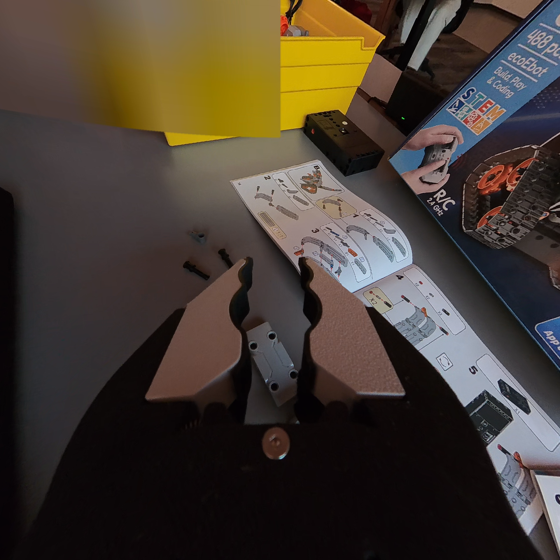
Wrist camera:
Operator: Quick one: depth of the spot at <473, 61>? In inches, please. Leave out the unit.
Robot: 118.6
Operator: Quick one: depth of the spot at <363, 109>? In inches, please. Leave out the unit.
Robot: 16.0
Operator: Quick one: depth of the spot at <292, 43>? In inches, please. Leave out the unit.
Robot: 9.7
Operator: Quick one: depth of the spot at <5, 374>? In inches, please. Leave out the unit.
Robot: 5.8
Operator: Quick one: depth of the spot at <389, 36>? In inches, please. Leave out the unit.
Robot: 100.7
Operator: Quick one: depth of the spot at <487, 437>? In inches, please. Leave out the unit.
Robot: 6.7
